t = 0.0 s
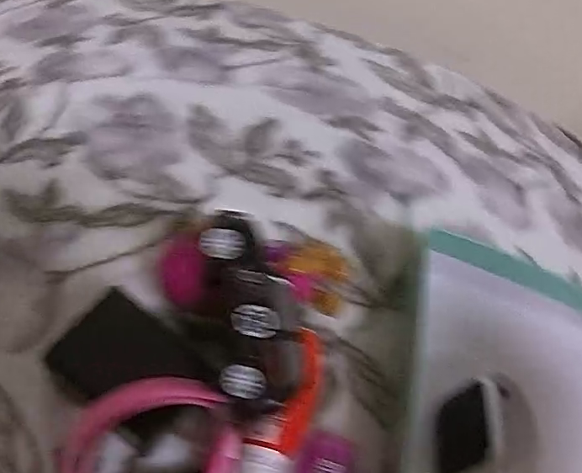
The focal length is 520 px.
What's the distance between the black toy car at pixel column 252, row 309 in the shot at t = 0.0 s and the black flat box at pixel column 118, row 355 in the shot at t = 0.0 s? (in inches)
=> 2.1 in.
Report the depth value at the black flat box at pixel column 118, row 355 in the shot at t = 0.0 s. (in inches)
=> 6.7 in.
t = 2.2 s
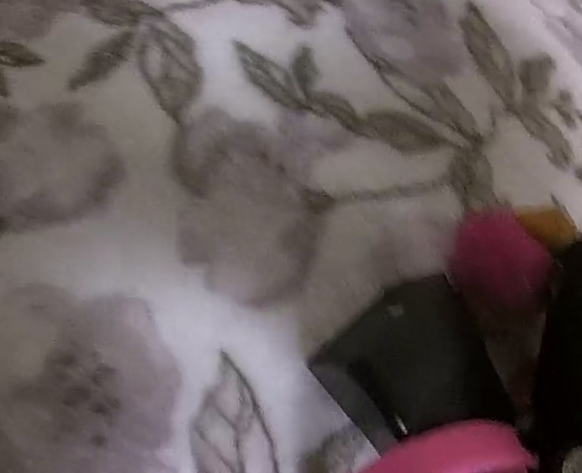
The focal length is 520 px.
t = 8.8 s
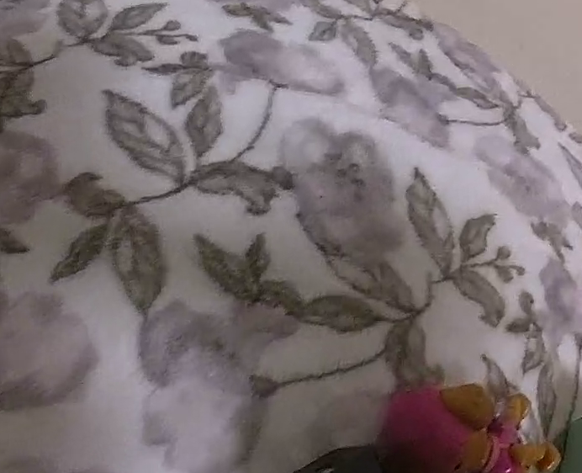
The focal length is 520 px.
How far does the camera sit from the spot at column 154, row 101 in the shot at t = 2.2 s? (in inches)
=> 6.4 in.
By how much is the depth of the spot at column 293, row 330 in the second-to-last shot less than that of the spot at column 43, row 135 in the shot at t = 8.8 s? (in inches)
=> 2.0 in.
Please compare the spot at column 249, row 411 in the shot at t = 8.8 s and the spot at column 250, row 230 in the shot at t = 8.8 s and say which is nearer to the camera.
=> The spot at column 249, row 411 in the shot at t = 8.8 s.
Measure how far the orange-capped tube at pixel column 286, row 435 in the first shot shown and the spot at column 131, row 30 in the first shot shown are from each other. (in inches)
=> 12.3 in.
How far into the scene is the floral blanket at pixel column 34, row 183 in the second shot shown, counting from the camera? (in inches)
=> 5.6 in.
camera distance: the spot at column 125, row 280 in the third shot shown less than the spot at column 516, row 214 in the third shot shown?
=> Yes.
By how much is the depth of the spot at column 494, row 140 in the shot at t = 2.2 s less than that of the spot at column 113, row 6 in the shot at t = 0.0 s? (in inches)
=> 6.9 in.
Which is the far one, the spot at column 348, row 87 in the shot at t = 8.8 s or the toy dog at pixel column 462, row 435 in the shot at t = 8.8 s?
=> The spot at column 348, row 87 in the shot at t = 8.8 s.
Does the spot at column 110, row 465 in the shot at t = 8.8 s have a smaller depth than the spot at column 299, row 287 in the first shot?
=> Yes.
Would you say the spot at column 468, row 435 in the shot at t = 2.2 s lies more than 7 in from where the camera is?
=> No.
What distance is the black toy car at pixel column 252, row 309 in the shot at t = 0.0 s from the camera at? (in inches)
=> 6.4 in.
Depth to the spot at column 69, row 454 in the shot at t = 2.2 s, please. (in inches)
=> 4.9 in.
